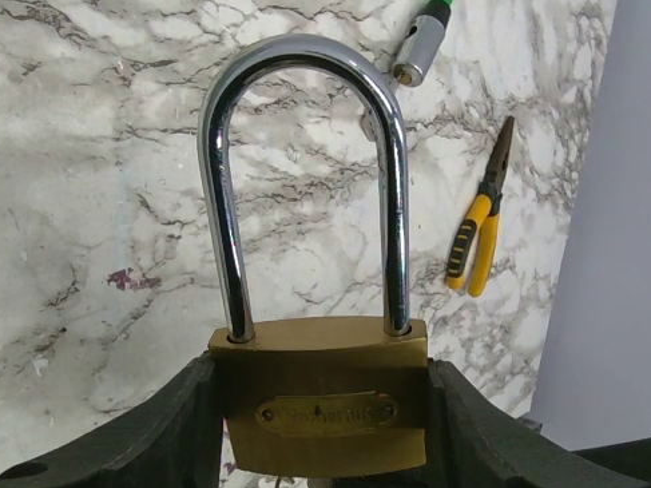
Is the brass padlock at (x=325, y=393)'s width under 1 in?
no
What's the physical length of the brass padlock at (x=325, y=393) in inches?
It's 4.3 in long.
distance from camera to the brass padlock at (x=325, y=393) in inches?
That's 5.3 in.
